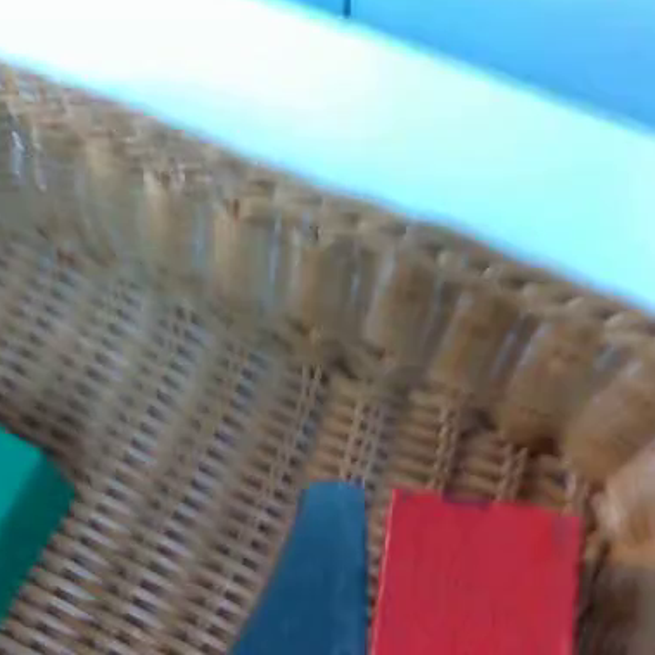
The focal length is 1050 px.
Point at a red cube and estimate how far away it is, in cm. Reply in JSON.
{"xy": [479, 576], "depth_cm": 26.8}
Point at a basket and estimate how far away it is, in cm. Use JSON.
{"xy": [313, 275], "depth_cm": 31.9}
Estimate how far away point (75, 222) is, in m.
0.35
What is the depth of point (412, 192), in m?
0.38
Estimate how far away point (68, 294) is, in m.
0.35
